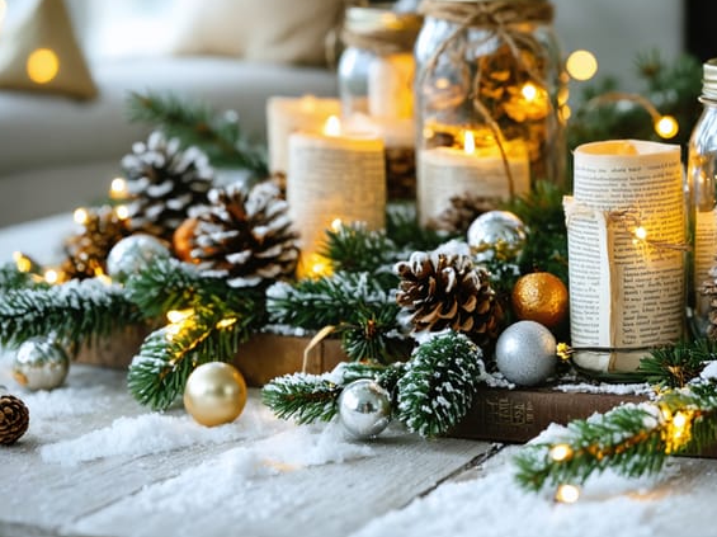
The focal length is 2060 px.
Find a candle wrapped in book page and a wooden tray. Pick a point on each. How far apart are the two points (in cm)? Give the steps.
Candle wrapped in book page: at (626, 251), depth ≈ 117.8 cm
Wooden tray: at (562, 410), depth ≈ 116.9 cm
Offset in the image plane ≈ 9.7 cm
Depth offset = 117.8 − 116.9 = 0.9 cm
Total distance = √(offset in the image plane² + depth offset²) = √(9.7² + 0.9²) = 9.7 cm
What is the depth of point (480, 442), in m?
1.184
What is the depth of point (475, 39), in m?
1.389
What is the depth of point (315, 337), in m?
1.263
